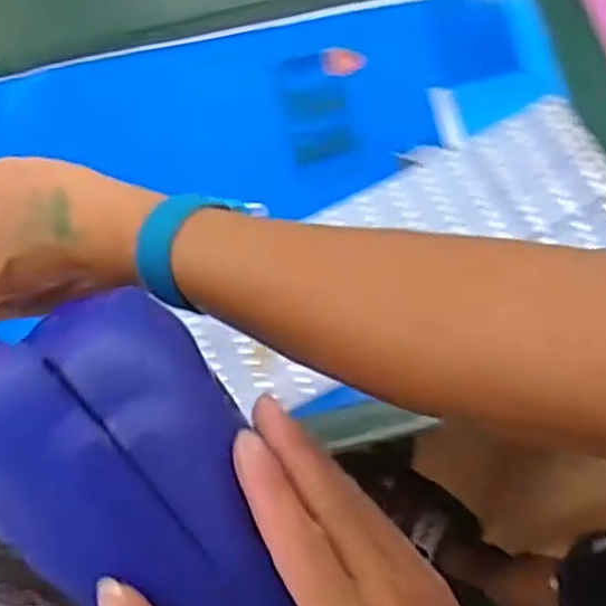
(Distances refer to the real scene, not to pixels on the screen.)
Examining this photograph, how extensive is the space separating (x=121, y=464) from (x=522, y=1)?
22.59 inches

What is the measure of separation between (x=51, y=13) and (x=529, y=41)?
43.0 centimetres

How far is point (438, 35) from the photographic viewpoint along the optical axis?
0.684 metres

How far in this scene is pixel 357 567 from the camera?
27.3 centimetres

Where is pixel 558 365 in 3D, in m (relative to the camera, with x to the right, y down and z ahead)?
(0.087, 0.022, 0.268)

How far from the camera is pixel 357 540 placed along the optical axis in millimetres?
282

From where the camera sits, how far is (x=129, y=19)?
731 mm

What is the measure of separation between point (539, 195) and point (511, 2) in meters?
0.171

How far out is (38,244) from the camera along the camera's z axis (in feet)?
1.192

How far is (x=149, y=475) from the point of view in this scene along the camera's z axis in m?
0.254

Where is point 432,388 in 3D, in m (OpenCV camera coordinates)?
(0.049, 0.033, 0.294)

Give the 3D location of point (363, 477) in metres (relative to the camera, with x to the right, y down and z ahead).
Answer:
(0.096, 0.285, 1.229)

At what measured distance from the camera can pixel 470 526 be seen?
1073 millimetres

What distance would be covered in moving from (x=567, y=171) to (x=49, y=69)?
1.454 feet

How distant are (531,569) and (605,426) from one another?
0.787 metres

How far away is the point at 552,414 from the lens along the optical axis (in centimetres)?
26.8

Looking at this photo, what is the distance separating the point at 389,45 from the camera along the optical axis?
2.271ft
